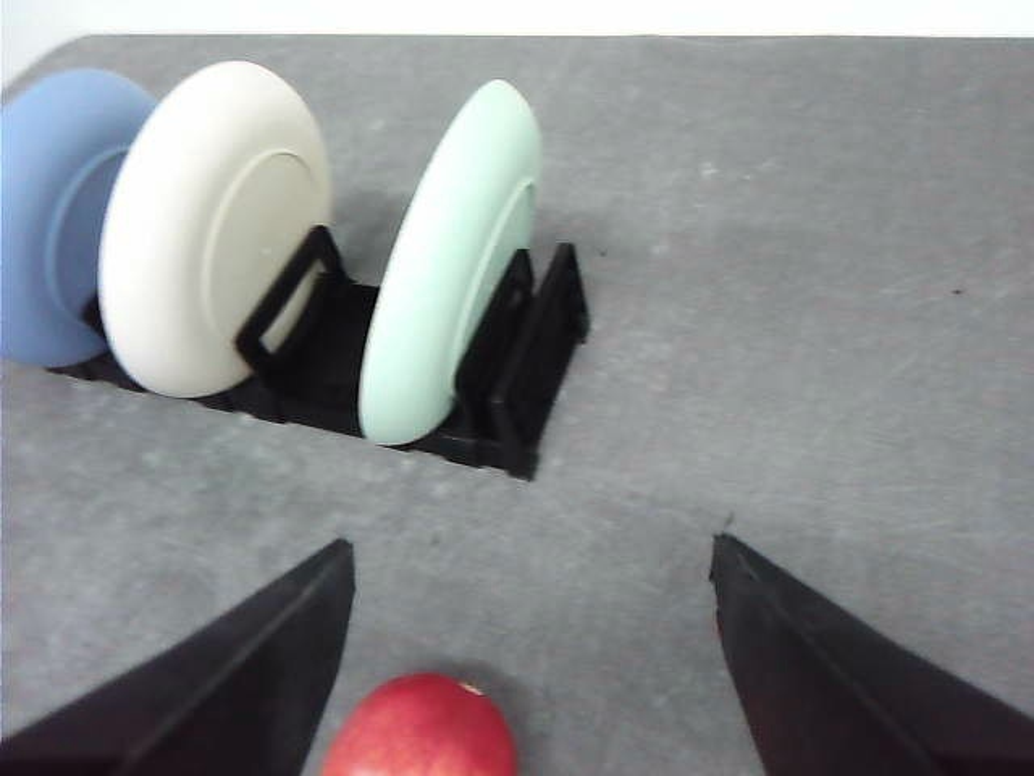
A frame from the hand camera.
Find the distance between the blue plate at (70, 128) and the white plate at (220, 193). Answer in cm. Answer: Around 11.4 centimetres, point to point.
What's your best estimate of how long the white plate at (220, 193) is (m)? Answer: I'd guess 0.182 metres.
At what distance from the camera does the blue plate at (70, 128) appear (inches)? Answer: Estimated at 16.3 inches.
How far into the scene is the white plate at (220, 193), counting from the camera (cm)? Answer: I'd say 38.1 centimetres.
